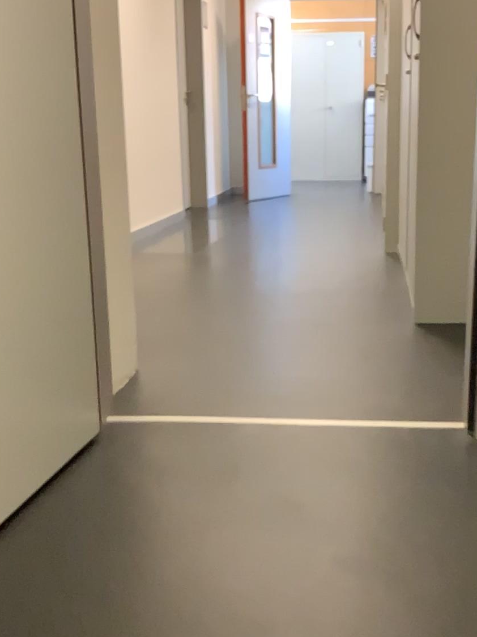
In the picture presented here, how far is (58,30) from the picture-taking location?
196cm

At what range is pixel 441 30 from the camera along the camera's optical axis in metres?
3.27

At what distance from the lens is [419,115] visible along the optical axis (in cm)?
335

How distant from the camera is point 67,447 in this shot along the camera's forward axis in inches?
79.1

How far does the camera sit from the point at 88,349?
2177 millimetres

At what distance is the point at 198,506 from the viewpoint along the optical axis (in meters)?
1.77

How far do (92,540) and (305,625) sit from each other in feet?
1.56

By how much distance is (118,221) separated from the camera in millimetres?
2548

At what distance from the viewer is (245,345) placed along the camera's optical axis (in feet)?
10.1

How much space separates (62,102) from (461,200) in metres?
1.76

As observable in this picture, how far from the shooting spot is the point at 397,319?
3.44 m

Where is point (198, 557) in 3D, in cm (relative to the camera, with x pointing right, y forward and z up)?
(-7, 156, -41)

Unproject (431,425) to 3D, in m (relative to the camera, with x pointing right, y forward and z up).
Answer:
(0.47, 2.20, -0.26)

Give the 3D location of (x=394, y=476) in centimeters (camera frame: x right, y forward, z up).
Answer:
(33, 189, -33)
